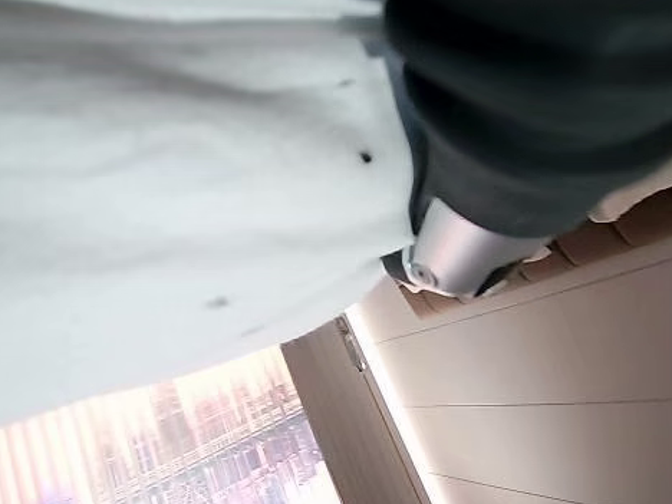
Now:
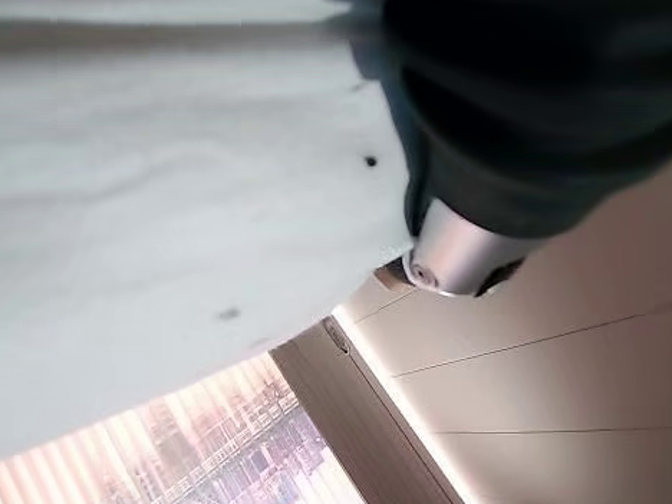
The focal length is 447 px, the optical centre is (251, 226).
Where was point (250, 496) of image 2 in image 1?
[237, 491]
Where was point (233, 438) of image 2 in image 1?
[232, 431]
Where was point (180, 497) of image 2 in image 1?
[170, 476]
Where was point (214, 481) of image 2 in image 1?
[206, 468]
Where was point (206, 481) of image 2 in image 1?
[197, 466]
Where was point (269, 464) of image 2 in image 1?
[262, 464]
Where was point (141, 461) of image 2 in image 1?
[140, 433]
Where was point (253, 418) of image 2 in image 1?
[255, 416]
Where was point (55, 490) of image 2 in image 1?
[55, 441]
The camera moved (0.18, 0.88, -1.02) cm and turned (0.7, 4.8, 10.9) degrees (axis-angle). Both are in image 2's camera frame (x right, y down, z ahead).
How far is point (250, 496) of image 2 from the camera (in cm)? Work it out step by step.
In image 1: (237, 491)
Lens distortion: small
Without the rotation = (237, 491) rotated by (-0.7, -4.8, -10.9) degrees = (251, 500)
Disparity in y = 500 − 496 = 4 px, too small to triangulate
Depth ≈ 171.9 cm
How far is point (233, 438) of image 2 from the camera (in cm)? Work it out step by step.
In image 1: (232, 431)
Lens distortion: small
Without the rotation = (232, 431) rotated by (-0.7, -4.8, -10.9) degrees = (234, 442)
Disparity in y = 442 − 438 = 4 px, too small to triangulate
Depth ≈ 180.2 cm
